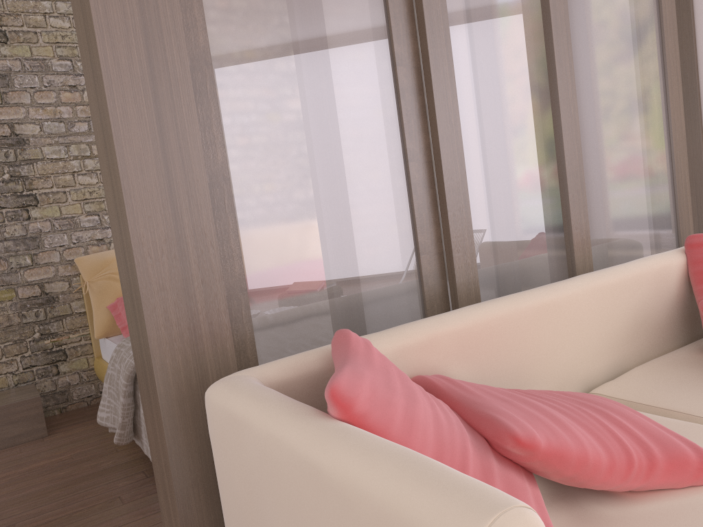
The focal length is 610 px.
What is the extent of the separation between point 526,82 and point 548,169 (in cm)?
32

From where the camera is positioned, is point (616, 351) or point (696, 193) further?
point (696, 193)

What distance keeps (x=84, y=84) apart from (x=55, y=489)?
100 inches

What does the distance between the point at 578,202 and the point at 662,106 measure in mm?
696

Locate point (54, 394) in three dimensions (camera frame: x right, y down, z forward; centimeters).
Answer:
(-190, 84, 389)

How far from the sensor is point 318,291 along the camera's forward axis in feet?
5.83

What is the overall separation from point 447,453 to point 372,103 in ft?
3.84

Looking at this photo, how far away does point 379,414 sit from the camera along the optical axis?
0.99 metres

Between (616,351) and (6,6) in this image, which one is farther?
(6,6)

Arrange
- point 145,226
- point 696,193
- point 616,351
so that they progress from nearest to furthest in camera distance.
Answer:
point 145,226
point 616,351
point 696,193

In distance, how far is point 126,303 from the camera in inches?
60.4

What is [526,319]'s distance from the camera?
5.69 feet

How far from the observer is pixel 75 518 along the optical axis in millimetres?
2404

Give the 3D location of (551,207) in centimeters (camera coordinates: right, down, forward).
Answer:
(74, -21, 225)

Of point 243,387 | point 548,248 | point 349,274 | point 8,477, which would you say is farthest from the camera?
point 8,477

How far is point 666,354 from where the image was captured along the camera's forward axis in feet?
6.70

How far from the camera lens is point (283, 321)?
67.6 inches

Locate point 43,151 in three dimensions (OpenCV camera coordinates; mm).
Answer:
(-1940, -703, 3835)

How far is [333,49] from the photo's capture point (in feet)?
5.88

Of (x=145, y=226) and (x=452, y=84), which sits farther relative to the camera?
(x=452, y=84)

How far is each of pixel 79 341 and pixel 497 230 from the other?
9.86 ft

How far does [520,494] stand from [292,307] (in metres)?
0.87

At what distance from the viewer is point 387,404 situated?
1.03 meters
